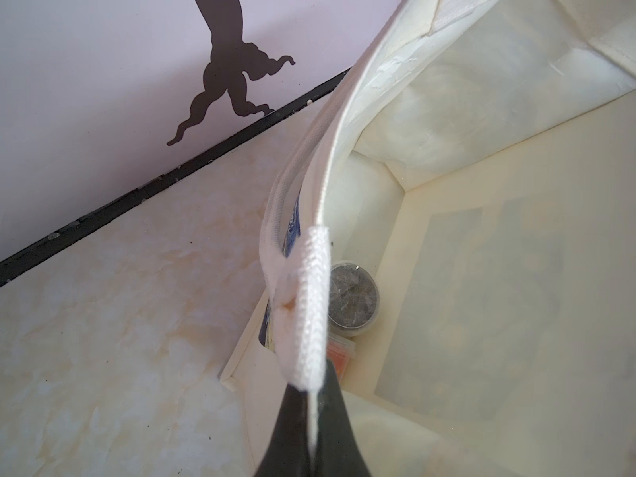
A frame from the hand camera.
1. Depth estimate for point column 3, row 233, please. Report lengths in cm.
31.0 centimetres.
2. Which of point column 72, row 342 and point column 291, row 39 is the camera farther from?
Point column 291, row 39.
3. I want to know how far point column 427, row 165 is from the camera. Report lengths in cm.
34.1 centimetres.
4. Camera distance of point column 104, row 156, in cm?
33.8 centimetres.
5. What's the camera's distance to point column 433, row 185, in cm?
36.1 centimetres.
